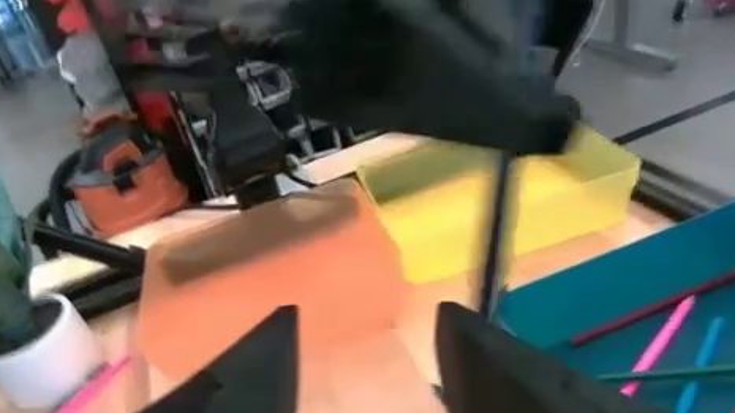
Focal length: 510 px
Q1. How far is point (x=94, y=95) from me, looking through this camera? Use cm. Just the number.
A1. 243.3

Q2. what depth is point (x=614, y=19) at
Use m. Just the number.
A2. 3.108

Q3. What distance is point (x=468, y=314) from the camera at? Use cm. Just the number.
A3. 9.9

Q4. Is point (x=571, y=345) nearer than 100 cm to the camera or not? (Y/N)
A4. Y

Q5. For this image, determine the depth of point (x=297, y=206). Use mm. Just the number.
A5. 603

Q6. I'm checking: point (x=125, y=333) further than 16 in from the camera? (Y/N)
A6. Y

